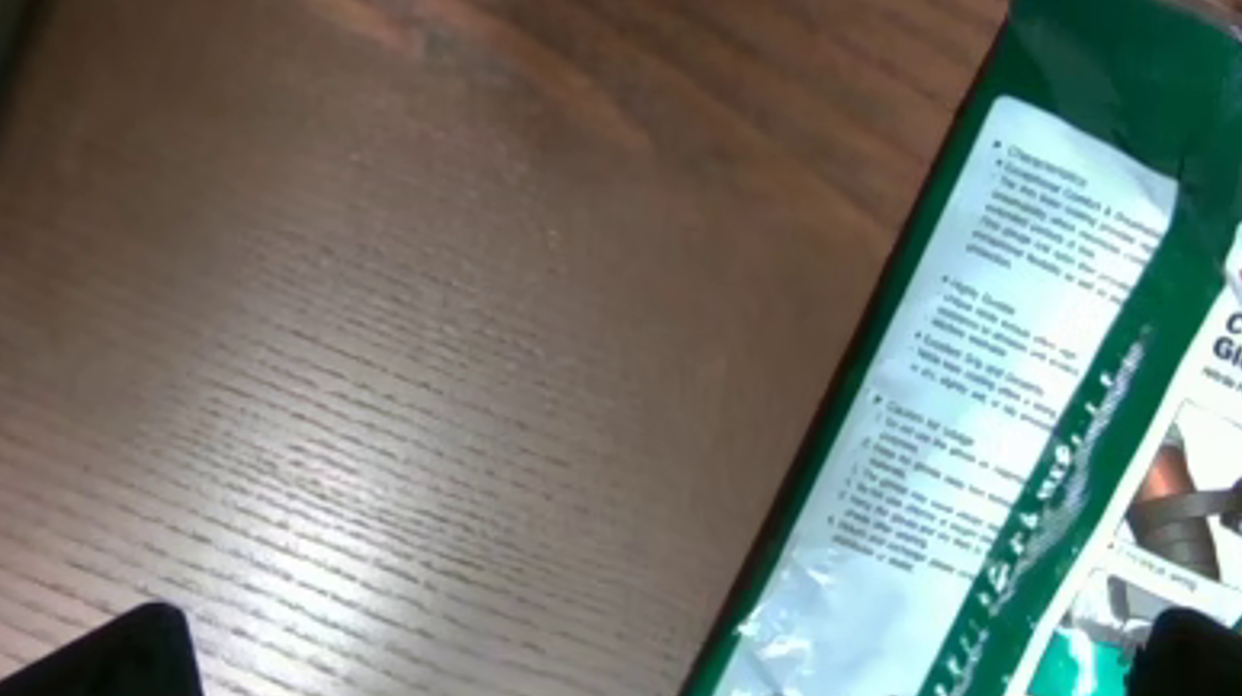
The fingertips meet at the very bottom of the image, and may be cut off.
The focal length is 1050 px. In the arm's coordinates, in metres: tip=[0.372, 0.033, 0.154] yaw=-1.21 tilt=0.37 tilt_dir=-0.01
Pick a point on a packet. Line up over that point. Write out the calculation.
Packet: at (1179, 251)
Where the gripper would land: (560, 362)
Gap right in the image ≈ 0.150 m
Gap up in the image ≈ 0.029 m
Image right, in the arm's axes = (cos(yaw), sin(yaw)) = (cos(-1.21), sin(-1.21)) = (0.353, -0.936)
Image up, in the arm's axes = (-sin(yaw), cos(yaw)) = (0.936, 0.353)
Move = gap right × image right + gap up × image up = 0.150 × (0.353, -0.936) + 0.029 × (0.936, 0.353) = (0.080, -0.130) m
Goal = tip + move = (0.372, 0.033) + (0.080, -0.130) = (0.452, -0.097) m
Distance to move = √(0.080² + (-0.130)²) = 0.153 m
Lined up already (within 0.02 m)? 0.153 ≥ 0.02, so no
